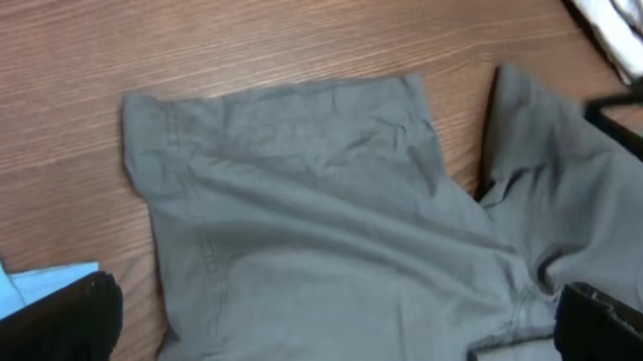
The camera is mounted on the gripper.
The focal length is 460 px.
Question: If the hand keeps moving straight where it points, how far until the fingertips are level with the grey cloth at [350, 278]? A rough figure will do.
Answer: 0.24 m along the approach axis.

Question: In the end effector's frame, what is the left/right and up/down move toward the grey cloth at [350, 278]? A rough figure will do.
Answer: It's 0.01 m to the right and 0.22 m down in the gripper's frame.

